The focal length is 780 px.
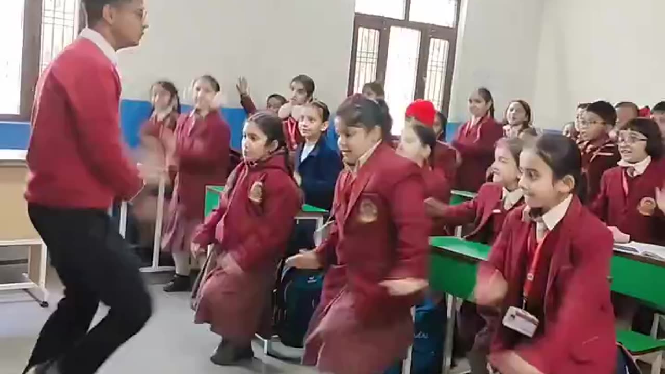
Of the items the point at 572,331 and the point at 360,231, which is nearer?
the point at 572,331

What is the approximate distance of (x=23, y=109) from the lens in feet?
17.2

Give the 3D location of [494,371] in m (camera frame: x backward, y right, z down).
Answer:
(-2.26, 0.47, 0.54)

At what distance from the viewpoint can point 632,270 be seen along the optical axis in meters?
2.99

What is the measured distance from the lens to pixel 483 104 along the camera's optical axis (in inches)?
240

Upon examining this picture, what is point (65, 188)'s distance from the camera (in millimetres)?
2211

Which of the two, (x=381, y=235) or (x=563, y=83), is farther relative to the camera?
(x=563, y=83)

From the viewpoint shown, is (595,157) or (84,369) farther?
(595,157)

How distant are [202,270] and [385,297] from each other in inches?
64.3

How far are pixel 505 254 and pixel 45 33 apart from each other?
13.3 ft

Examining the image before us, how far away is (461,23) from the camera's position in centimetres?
761

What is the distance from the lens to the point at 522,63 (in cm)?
809

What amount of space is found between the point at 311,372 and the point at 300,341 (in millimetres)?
330

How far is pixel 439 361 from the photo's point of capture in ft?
11.5

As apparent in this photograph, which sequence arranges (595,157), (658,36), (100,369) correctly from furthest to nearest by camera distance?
(658,36), (595,157), (100,369)

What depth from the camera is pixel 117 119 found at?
2205mm

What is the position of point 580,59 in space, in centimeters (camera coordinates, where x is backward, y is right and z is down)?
(-787, 251, -128)

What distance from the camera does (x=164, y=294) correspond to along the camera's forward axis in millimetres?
4652

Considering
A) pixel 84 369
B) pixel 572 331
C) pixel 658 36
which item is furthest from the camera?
pixel 658 36

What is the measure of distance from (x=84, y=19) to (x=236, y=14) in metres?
3.65

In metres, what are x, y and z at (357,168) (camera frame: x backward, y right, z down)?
(-2.53, 0.08, -0.06)

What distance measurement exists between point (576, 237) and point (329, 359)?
88 cm

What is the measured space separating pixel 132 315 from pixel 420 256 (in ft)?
2.81
